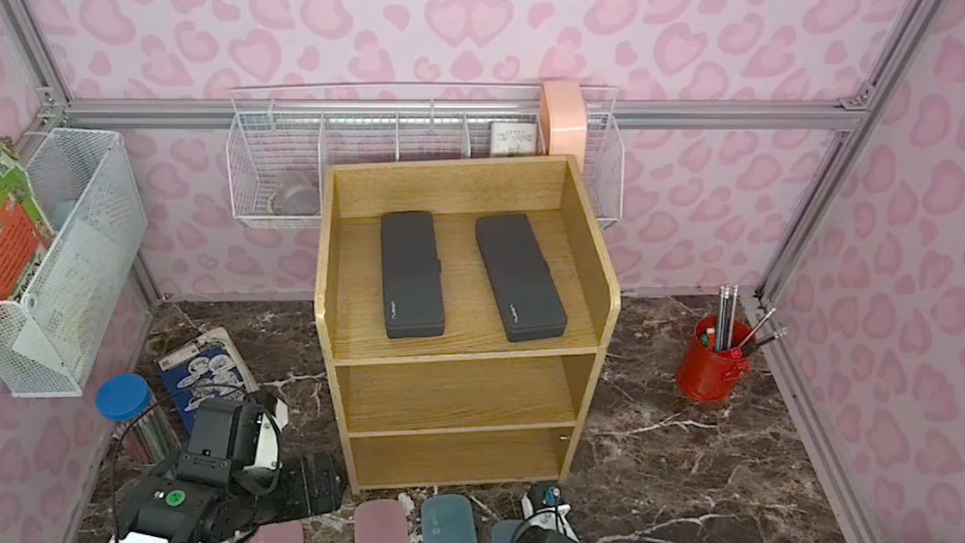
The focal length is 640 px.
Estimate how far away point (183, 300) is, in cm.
126.9
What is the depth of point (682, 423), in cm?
105.3
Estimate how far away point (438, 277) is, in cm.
79.2
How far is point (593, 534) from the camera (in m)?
0.93
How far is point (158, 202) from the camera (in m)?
1.12
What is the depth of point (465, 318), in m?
0.76
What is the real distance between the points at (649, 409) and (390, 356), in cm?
54.3
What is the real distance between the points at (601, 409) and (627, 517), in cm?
19.2
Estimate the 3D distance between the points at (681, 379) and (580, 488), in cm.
28.2
